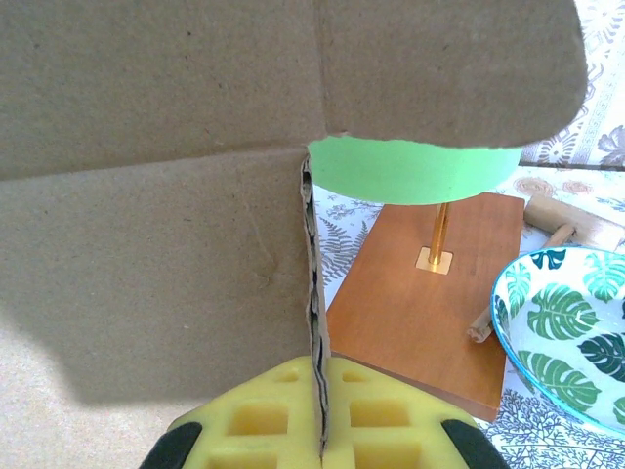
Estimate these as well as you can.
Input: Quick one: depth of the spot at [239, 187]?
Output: 3.1 inches
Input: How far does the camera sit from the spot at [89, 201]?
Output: 3.2 inches
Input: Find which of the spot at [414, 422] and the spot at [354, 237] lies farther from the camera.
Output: the spot at [354, 237]
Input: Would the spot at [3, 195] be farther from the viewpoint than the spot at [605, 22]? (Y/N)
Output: N
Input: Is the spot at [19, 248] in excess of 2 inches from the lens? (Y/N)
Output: Y
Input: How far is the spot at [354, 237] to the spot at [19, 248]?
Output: 11.5 inches
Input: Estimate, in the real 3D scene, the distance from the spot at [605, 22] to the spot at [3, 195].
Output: 17.7 inches
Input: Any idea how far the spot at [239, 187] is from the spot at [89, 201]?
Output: 1.3 inches
